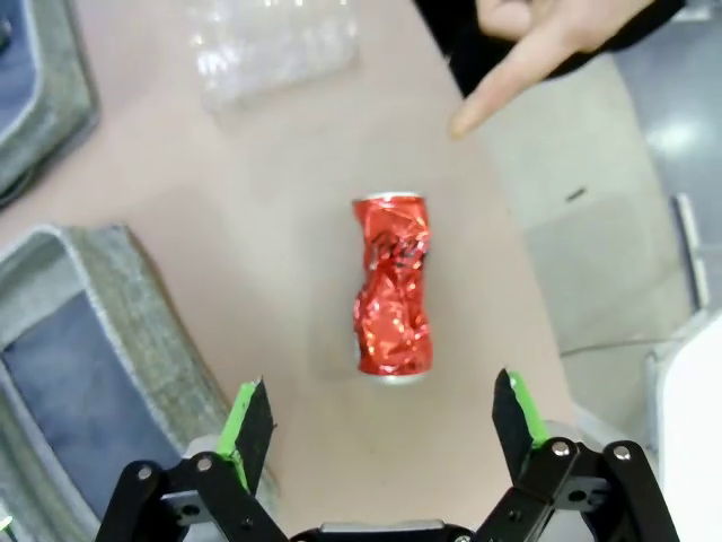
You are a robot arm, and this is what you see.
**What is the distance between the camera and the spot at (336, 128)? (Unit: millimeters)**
295 millimeters.

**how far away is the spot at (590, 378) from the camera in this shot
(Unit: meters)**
1.305 meters.

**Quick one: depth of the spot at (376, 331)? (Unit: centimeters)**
26.8 centimeters.

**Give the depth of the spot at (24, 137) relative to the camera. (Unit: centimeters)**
21.3 centimeters.

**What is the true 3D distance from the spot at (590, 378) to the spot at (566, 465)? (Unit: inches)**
58.5 inches.

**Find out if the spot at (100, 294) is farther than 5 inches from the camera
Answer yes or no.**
Yes.

